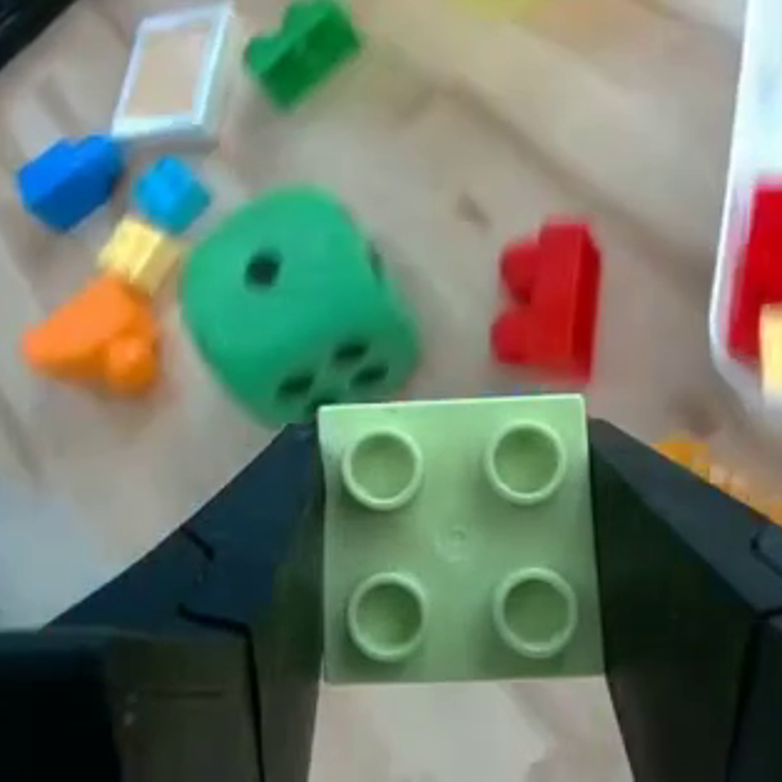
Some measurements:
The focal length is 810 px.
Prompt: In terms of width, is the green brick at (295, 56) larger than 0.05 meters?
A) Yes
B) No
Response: B

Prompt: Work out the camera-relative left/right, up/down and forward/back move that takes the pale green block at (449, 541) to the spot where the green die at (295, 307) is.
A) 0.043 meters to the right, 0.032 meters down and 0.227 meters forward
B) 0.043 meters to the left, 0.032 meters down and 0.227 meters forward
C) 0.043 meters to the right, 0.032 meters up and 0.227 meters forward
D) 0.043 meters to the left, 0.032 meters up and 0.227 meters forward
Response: D

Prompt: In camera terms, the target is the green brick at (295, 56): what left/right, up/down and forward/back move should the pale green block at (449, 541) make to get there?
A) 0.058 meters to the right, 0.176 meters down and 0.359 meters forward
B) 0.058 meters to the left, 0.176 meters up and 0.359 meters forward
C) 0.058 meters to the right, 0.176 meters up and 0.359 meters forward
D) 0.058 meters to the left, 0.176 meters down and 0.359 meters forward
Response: B

